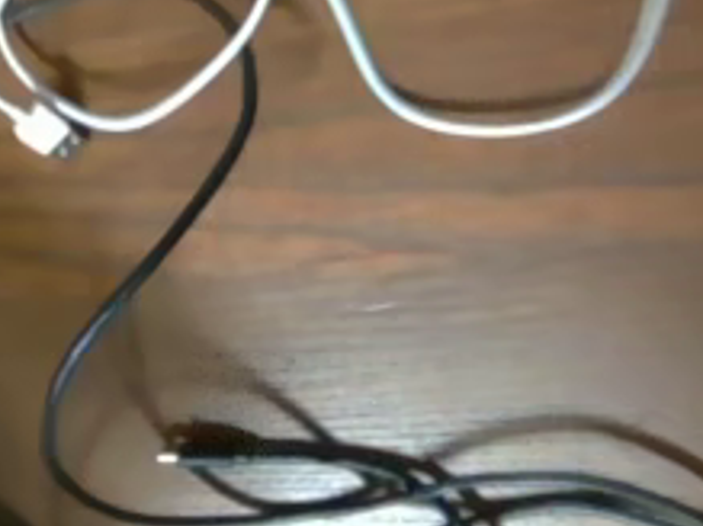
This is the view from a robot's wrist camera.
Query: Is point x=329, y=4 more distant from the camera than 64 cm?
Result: No
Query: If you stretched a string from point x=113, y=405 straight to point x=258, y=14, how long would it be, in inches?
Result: About 6.0 in, straight-line.
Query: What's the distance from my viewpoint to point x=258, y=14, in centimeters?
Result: Roughly 35.3 cm.
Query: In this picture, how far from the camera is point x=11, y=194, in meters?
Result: Its depth is about 0.382 m.
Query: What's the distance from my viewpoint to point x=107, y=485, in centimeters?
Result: 39.3 cm from the camera.
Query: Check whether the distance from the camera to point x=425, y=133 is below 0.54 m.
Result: Yes
